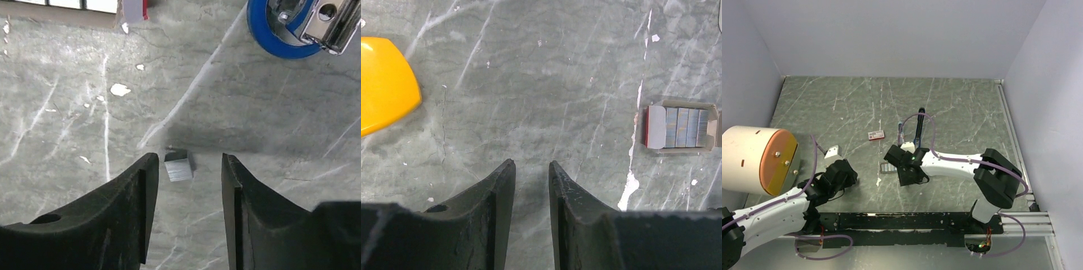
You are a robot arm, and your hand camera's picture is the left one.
Q: Work out how far the small staple strip @ (x=178, y=166) is from the camera's viewpoint.
[a] 0.505 m [b] 0.162 m [c] 0.092 m [d] 0.286 m
A: b
Q: The spot at (x=140, y=190) is how far from the camera?
[a] 0.056 m [b] 0.118 m
A: b
Q: distance camera the spot at (x=321, y=12)
[a] 0.094 m [b] 0.175 m
A: a
Q: For this image, is the spot at (x=170, y=190) less than 0.41 m away from the camera?
[a] No [b] Yes
A: b
Q: depth from camera for the spot at (x=279, y=187)
[a] 0.081 m [b] 0.172 m
A: b
Q: What is the distance between the camera and the spot at (x=78, y=131)?
[a] 0.161 m [b] 0.285 m
A: a
Q: what depth is the spot at (x=238, y=165) at
[a] 0.124 m [b] 0.069 m
A: a
Q: How much distance separates the camera from the spot at (x=127, y=253)?
[a] 0.374 m [b] 0.191 m [c] 0.098 m [d] 0.730 m
A: c
